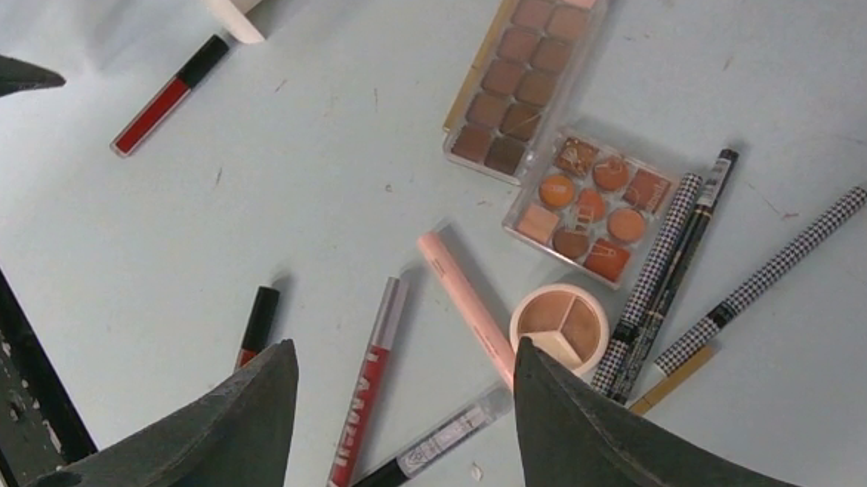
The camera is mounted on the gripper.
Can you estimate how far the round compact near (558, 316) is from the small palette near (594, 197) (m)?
Approximately 0.068 m.
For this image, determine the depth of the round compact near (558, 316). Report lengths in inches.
12.9 in or so.
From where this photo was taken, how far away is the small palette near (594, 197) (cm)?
It's 34.0 cm away.
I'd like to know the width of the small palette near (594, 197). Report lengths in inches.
That'd be about 2.8 in.
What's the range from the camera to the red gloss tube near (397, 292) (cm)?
It's about 35.9 cm away.
